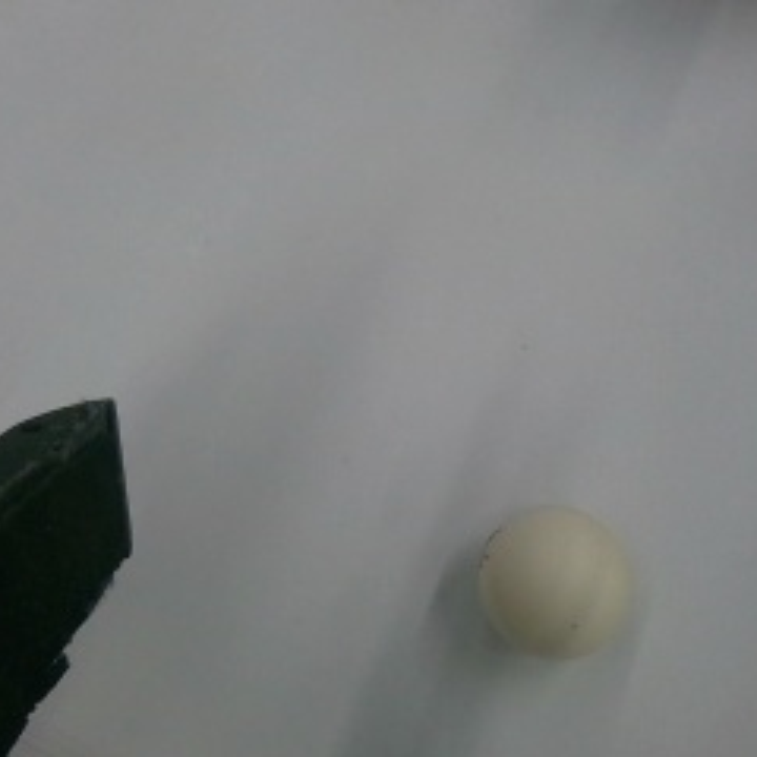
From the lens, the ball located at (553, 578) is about 17 centimetres away.
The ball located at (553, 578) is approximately 4 centimetres in width.
